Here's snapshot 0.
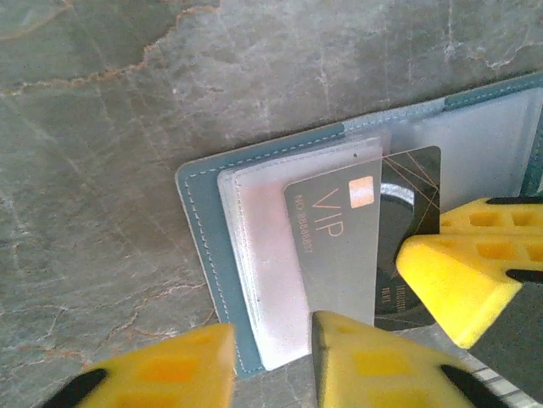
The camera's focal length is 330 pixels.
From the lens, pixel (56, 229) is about 10.0 centimeters away.
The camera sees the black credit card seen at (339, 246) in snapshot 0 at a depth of 12.2 centimeters.
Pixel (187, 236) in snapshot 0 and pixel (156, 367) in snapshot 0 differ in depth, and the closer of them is pixel (156, 367) in snapshot 0.
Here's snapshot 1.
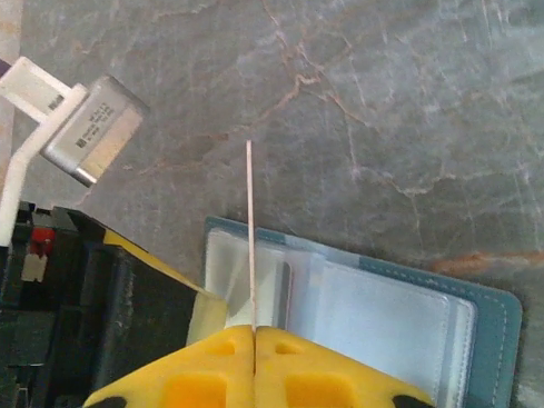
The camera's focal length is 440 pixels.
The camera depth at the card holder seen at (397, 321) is 16.2 centimeters.
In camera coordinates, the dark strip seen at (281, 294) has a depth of 20.7 centimeters.
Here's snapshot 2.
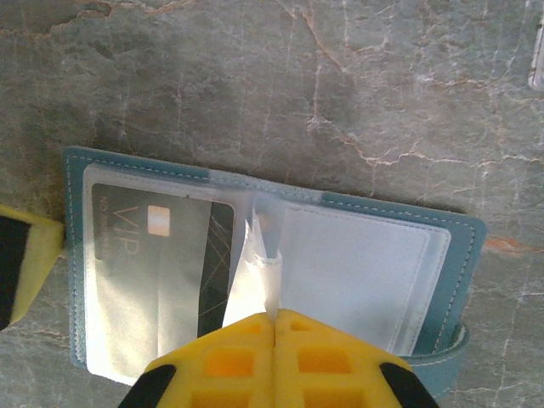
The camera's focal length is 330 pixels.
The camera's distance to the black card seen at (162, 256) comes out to 12.5 centimeters.
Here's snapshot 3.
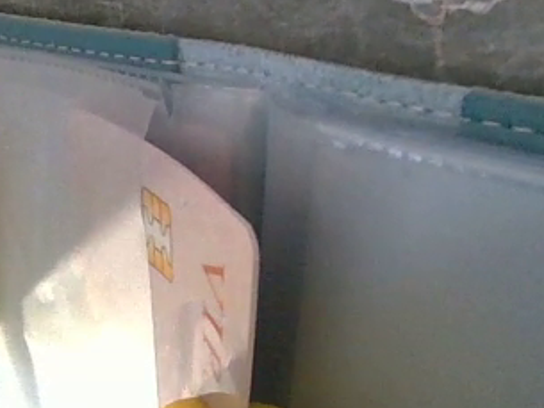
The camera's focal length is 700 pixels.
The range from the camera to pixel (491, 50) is 7.6 centimeters.
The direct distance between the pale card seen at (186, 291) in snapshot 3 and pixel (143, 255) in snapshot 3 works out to 1.2 centimeters.
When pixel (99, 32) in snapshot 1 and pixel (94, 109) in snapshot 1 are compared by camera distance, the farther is pixel (99, 32) in snapshot 1.
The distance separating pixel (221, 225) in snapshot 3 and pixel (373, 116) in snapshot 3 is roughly 2.3 centimeters.
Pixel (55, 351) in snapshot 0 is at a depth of 11.7 centimeters.
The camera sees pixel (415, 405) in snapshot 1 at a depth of 6.4 centimeters.
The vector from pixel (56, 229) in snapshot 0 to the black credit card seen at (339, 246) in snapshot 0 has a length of 9.3 centimeters.
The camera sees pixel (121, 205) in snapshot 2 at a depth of 12.2 centimeters.
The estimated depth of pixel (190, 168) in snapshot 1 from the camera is 26.2 centimeters.
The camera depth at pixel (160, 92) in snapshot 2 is 12.4 centimeters.
